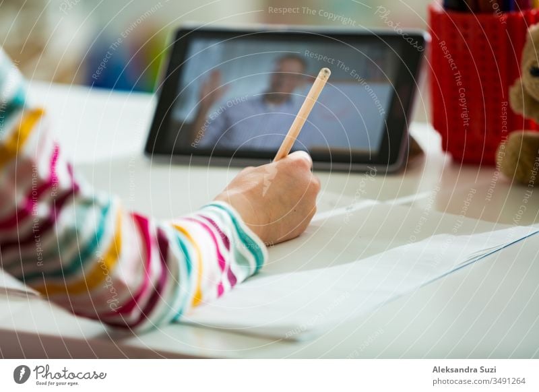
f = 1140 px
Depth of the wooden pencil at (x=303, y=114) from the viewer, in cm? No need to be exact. 97 centimetres.
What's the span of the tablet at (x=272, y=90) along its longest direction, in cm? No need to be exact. 24 centimetres.
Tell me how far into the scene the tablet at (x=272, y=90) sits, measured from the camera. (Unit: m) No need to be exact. 1.06 metres.
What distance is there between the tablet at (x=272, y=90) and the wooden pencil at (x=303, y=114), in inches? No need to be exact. 4 inches.
